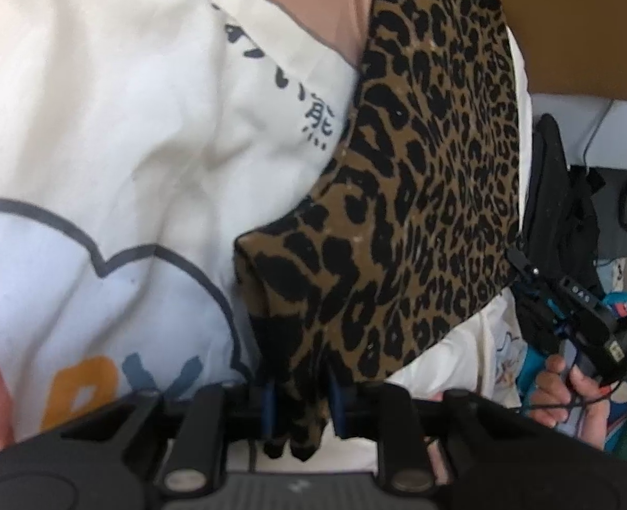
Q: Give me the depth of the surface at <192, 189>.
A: 13.1 centimeters, roughly.
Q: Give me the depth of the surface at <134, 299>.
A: 11.4 centimeters, roughly.
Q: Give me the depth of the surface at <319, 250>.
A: 14.9 centimeters, roughly.
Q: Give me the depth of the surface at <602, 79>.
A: 36.7 centimeters, roughly.
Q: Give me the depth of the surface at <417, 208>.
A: 20.9 centimeters, roughly.
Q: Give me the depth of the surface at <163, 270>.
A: 12.4 centimeters, roughly.
